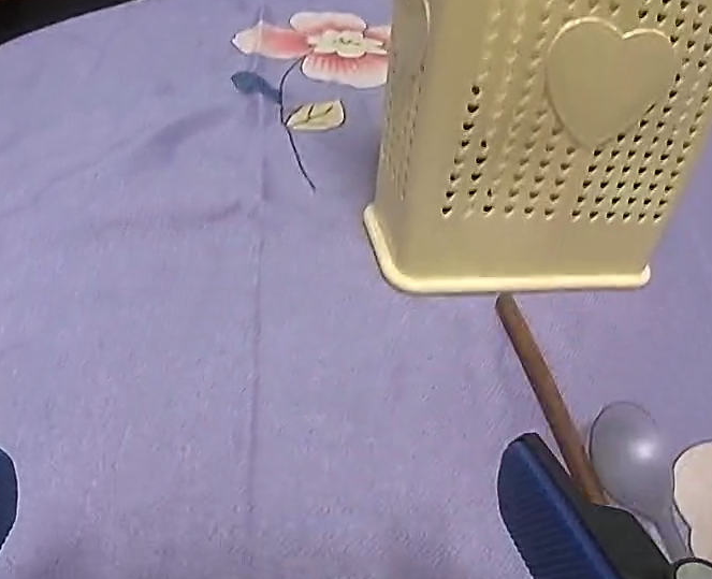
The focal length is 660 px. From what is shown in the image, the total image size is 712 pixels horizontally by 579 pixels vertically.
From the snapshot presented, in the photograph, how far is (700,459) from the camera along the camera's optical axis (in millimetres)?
214

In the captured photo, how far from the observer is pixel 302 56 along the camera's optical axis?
449mm

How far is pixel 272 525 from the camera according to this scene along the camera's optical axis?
0.175 m

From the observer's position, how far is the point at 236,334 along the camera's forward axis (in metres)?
0.230

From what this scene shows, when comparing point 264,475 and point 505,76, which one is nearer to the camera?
point 264,475

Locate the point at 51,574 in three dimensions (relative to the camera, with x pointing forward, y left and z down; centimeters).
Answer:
(14.8, 7.7, 7.6)

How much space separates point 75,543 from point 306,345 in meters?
0.106

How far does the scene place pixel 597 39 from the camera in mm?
201

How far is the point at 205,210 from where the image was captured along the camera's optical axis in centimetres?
28.6

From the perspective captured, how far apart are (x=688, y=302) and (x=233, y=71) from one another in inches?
12.11

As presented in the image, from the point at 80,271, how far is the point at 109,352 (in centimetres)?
4.8

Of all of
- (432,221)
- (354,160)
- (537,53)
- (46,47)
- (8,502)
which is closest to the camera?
(8,502)

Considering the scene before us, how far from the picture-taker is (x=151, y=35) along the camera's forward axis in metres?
0.453

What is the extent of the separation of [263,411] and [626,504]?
0.404 feet

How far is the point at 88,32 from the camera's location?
1.476 feet

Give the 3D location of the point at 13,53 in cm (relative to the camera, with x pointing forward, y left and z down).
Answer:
(41.0, 24.5, -17.3)

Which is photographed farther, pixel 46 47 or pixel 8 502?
pixel 46 47

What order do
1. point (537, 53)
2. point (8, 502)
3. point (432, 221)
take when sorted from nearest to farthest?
point (8, 502) < point (537, 53) < point (432, 221)

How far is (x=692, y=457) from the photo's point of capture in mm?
214

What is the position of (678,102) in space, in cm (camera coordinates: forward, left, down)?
(22.7, -12.7, -7.0)

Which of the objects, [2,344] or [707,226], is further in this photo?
[707,226]

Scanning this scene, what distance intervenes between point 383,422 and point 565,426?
2.46 inches

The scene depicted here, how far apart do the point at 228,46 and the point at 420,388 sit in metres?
0.326
